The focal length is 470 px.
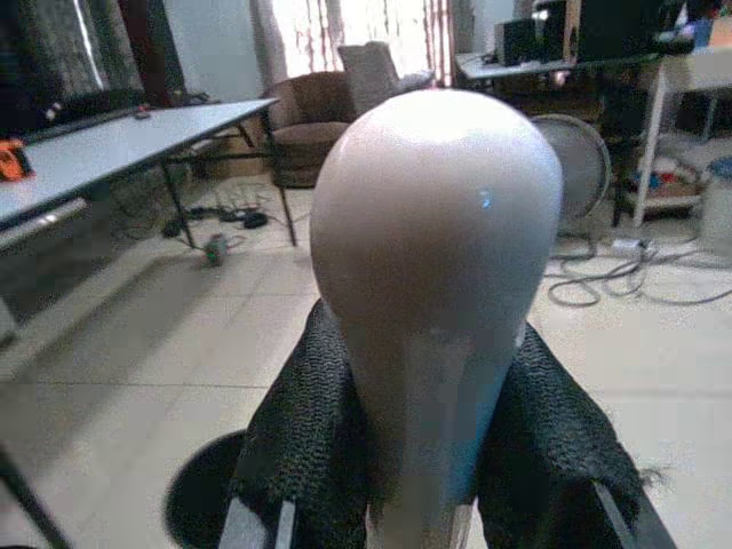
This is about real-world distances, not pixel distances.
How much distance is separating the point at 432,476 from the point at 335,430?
0.055 ft

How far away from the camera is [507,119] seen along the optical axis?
0.201 ft

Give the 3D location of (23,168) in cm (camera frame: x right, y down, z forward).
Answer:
(-78.3, -24.6, 105.5)

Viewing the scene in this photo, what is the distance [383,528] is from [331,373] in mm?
35

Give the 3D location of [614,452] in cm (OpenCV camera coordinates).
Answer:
(3.1, 2.2, 6.0)

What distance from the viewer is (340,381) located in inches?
2.53

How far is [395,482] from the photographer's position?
6.9cm

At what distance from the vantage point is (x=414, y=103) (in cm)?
6.3

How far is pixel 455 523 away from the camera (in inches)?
3.12

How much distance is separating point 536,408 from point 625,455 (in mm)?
12

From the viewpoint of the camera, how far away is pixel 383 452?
65 millimetres

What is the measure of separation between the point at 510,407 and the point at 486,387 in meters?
0.011

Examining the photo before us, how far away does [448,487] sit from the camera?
6.9 centimetres

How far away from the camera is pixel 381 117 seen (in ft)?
0.204

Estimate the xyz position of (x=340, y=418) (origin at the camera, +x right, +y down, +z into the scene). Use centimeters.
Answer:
(-0.4, 1.9, 6.2)

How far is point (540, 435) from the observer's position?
2.39 inches
